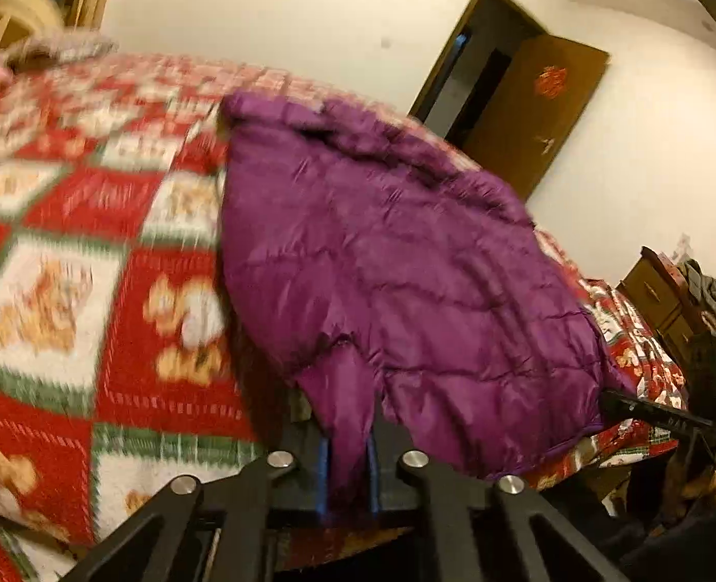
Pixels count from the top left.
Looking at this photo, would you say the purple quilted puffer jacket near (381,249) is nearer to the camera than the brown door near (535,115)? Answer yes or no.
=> yes
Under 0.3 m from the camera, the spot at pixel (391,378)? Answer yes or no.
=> yes
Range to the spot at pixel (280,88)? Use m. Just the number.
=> 0.716
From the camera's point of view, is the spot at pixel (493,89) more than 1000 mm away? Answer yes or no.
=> yes
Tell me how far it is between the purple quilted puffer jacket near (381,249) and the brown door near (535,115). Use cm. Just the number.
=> 279.3
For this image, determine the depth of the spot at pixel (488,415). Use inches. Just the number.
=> 6.0
